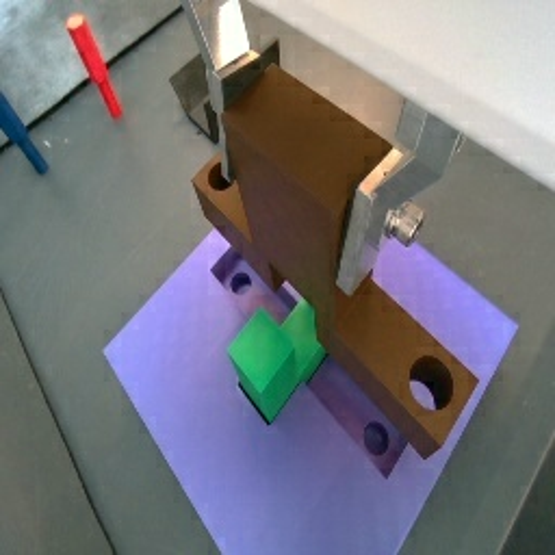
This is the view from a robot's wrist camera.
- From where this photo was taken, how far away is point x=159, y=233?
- 38.9 cm.
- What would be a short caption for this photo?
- Gripper holding a brown part over a board
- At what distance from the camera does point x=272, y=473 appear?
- 23.0 cm.
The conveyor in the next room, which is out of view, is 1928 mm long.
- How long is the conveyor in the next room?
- The conveyor in the next room is 1928 mm long.
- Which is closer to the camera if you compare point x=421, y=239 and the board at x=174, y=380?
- The board at x=174, y=380.
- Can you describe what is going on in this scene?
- A gripper with two metal fingers holds a brown part with holes in its ends above a purple board. A green block sits in the board's recess, and a red and a blue peg stand on the grey surface nearby.
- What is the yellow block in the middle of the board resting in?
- The block is green, not yellow; it's in a recess.
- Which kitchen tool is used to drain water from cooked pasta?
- A colander
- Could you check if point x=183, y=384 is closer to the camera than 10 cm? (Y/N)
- N.
